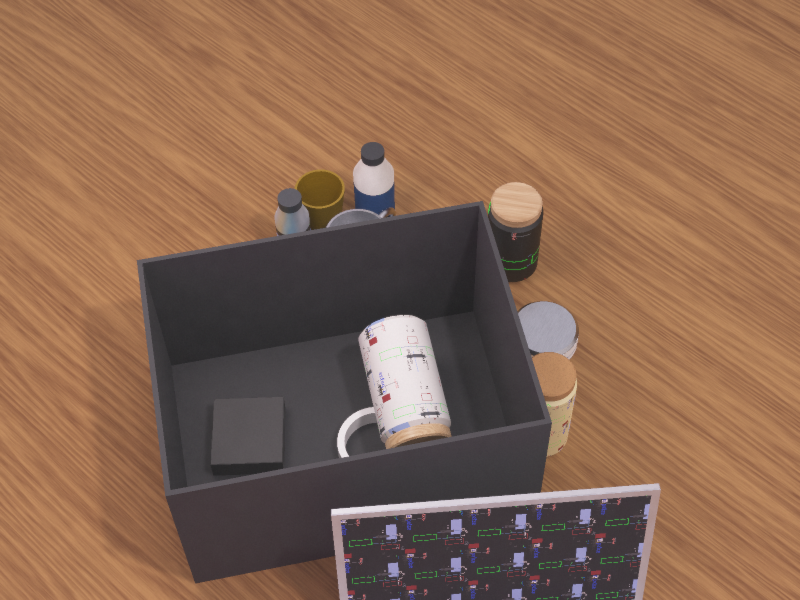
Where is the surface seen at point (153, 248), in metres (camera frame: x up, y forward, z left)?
(0.069, 1.813, 0.328)

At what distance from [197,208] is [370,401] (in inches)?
15.32

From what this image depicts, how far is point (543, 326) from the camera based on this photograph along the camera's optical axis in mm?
1693

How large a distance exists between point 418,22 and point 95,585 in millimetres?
973

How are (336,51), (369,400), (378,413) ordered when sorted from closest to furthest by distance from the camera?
(378,413) → (369,400) → (336,51)

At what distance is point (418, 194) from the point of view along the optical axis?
1860mm

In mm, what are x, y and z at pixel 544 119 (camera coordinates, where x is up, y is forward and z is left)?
(257, 1935, -206)

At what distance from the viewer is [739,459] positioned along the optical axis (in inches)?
63.91

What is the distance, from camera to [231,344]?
5.557ft

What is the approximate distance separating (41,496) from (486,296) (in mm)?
578

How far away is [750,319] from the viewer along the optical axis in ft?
5.699

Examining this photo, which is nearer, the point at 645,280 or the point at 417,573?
the point at 417,573

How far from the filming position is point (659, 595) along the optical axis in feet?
5.010

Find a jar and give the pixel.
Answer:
[404, 381]

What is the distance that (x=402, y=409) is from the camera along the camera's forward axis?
1542mm

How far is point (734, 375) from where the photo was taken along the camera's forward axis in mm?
1690

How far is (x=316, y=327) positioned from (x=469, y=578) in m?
0.405

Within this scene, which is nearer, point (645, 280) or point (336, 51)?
point (645, 280)

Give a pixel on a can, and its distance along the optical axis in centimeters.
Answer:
(549, 328), 169.1 centimeters
